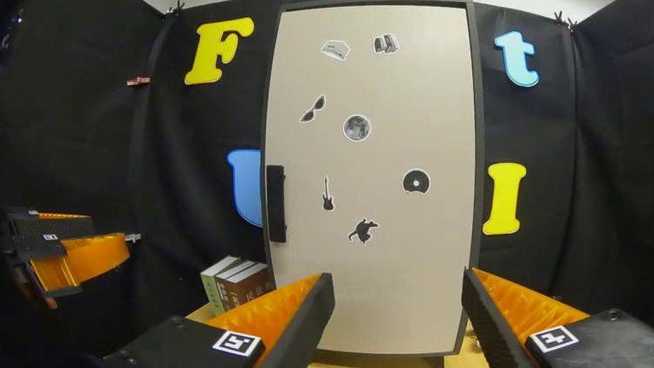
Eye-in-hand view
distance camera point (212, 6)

Roughly 0.86m

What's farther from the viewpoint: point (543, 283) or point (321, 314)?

Point (543, 283)

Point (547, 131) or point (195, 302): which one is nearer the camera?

Point (547, 131)

